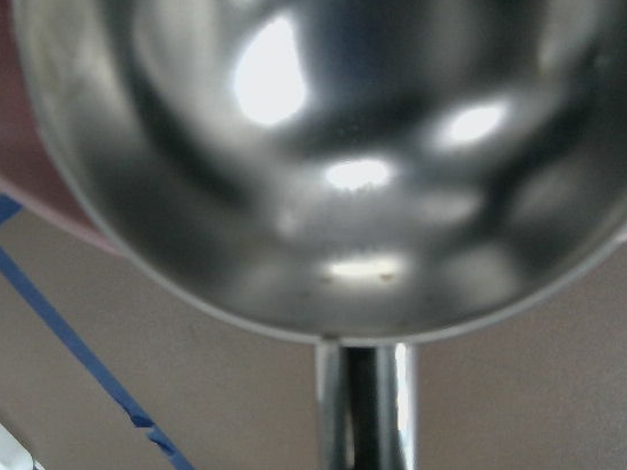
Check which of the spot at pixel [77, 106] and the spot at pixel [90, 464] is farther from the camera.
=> It's the spot at pixel [90, 464].
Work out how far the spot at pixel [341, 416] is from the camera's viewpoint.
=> That's 91 mm.
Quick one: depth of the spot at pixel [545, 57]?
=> Depth: 92 mm.
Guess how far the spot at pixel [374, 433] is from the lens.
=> It's about 90 mm away.
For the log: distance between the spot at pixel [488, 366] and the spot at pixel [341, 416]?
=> Roughly 149 mm in a straight line.
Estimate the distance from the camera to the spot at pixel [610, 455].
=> It's roughly 231 mm from the lens.
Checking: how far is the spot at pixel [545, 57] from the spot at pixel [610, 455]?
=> roughly 208 mm
